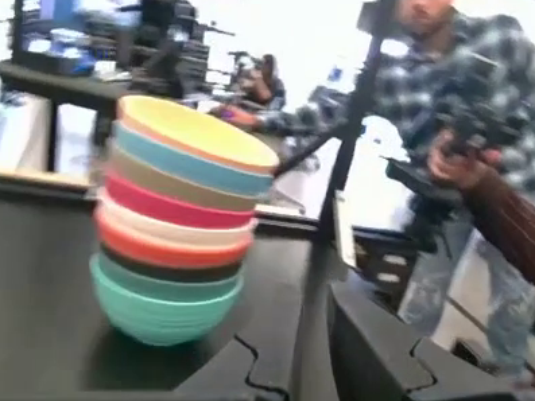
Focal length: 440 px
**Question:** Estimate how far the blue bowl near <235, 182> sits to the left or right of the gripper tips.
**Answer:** 45 millimetres to the left

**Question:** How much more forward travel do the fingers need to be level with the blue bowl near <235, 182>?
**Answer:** roughly 262 millimetres

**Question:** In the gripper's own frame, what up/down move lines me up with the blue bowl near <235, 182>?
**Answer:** 33 millimetres down

